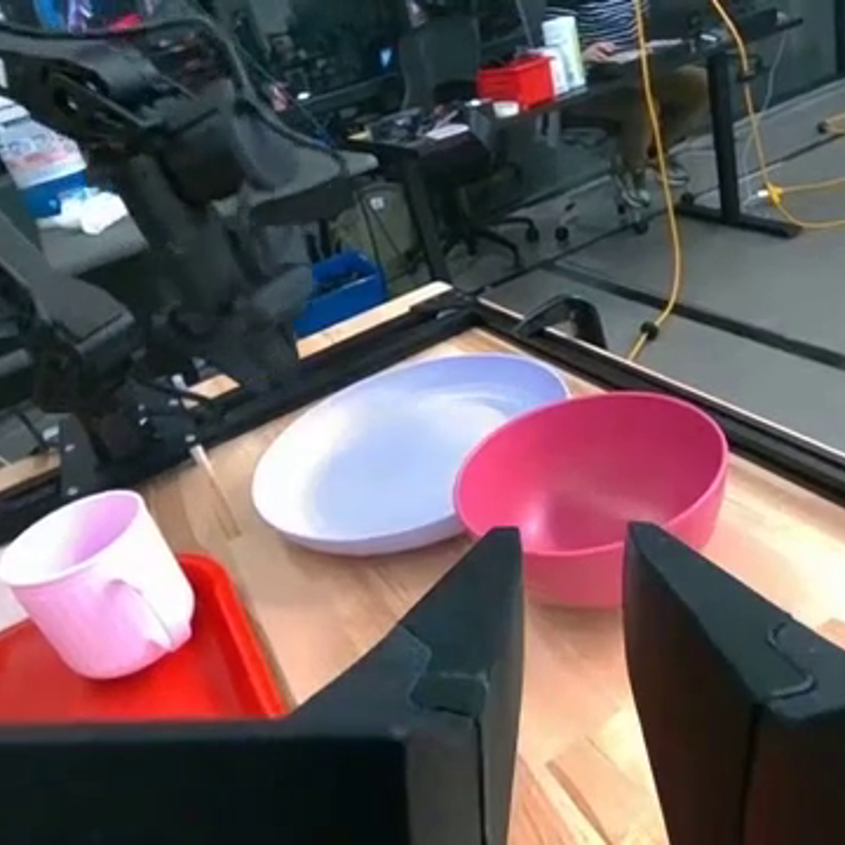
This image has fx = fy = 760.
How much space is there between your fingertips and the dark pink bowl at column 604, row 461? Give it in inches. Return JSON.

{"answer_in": 14.6}

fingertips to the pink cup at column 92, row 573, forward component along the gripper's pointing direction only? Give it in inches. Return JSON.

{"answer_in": 10.6}

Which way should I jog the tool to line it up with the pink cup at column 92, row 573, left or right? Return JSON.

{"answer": "left"}

